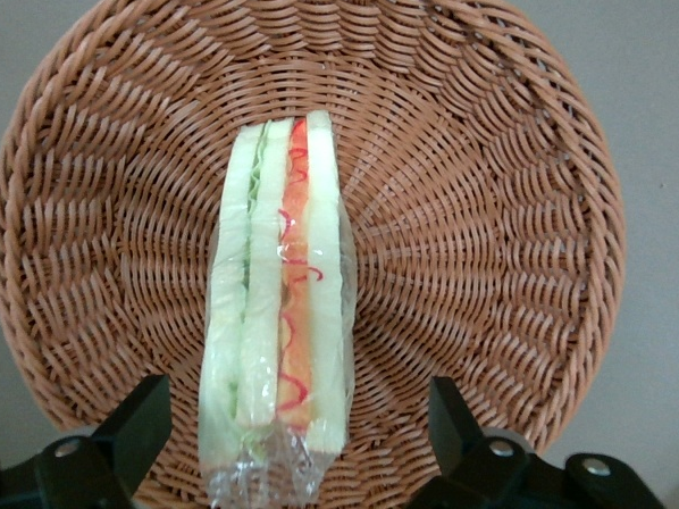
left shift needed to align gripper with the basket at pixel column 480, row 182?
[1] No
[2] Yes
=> 1
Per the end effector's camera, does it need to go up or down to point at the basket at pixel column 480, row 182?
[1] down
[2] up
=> 2
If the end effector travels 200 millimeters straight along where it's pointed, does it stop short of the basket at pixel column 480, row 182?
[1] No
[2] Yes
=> 1
